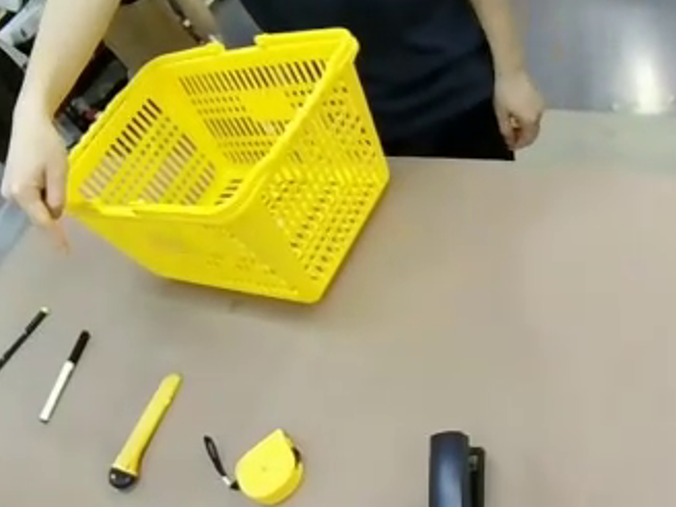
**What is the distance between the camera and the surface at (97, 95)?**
The depth is 333.6 cm.

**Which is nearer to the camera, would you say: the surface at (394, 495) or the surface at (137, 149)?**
It looks like the surface at (394, 495) is nearer.

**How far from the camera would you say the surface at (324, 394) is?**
Approximately 70.5 cm.

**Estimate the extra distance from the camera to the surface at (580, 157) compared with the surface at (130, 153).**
Around 115.2 cm, I think.

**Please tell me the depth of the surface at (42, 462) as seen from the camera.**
That's 83.2 cm.

